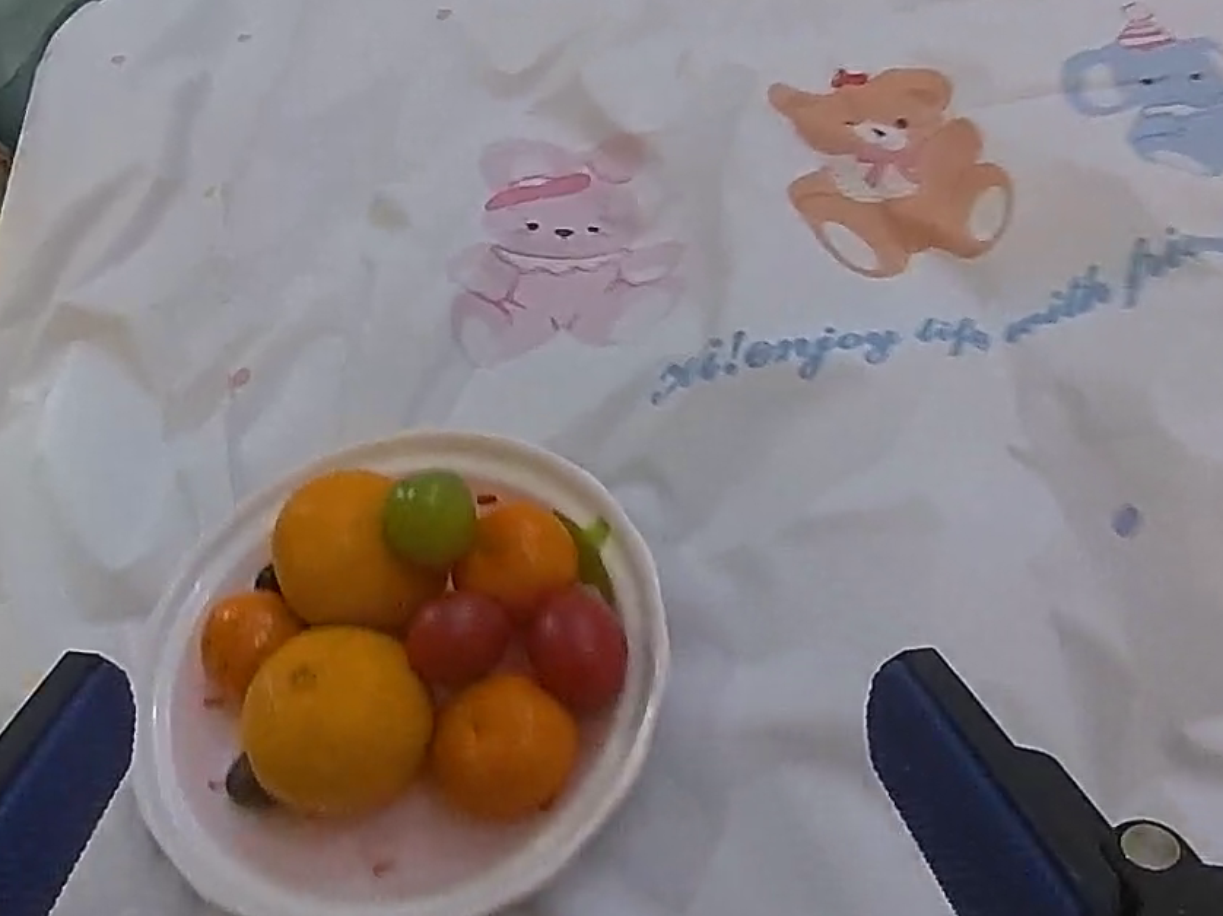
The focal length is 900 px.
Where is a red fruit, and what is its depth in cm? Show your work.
Pixel: (572, 635)
Edges: (537, 606), (621, 689)
Size in pixels = √((621 - 537)² + (689 - 606)²) = 118 px
Actual size ≈ 3.7 cm
Depth = focal length · actual size / size in pixels = 900 · 3.7 / 118 = 28.2 cm
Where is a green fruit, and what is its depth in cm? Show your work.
Pixel: (434, 511)
Edges: (429, 470), (429, 566)
Size in pixels = 566 - 470 = 96 px
Actual size ≈ 3.2 cm
Depth = focal length · actual size / size in pixels = 900 · 3.2 / 96 = 30.0 cm
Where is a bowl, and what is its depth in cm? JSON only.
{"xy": [409, 872], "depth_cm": 25.8}
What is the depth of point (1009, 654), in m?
0.23
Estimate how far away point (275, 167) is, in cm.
52.6
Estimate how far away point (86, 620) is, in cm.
36.0
